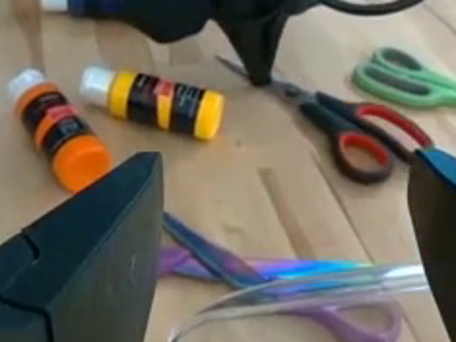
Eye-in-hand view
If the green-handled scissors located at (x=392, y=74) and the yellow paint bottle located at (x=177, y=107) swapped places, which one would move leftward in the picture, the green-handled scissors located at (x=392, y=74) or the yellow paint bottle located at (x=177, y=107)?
The green-handled scissors.
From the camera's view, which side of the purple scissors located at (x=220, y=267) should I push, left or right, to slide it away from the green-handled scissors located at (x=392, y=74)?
Right.
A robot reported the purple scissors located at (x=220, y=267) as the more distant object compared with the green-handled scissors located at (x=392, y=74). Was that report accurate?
No.
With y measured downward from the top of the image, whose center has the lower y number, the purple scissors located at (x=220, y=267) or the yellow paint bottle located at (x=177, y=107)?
The yellow paint bottle.
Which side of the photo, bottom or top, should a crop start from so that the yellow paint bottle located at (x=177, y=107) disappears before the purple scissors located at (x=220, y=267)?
Top.
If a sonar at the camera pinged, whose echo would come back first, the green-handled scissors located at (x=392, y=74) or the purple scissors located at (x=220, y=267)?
The purple scissors.
